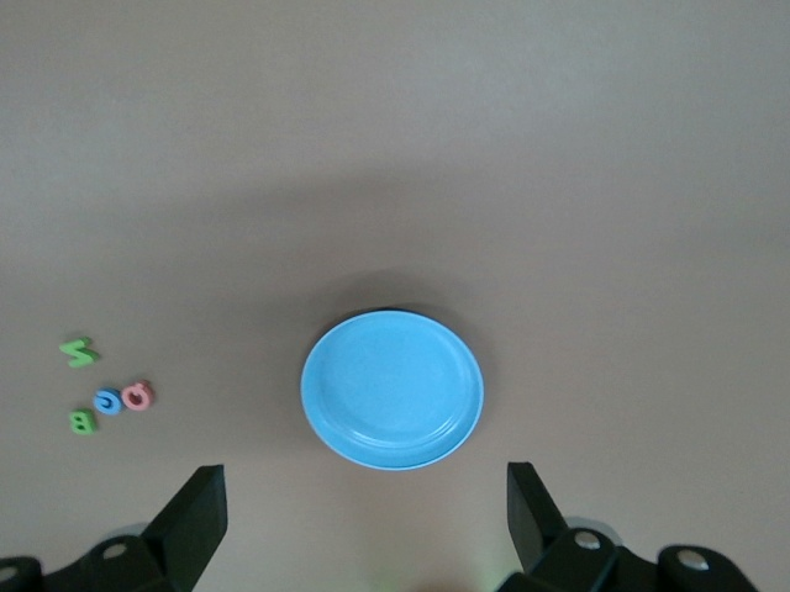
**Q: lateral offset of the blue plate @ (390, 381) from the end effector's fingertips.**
Should be 6 mm to the right.

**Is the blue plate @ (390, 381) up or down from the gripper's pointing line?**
The gripper should go down.

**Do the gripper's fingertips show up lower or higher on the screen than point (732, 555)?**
In the picture, the gripper's fingertips appear higher than point (732, 555).

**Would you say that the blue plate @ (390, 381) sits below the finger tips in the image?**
No.

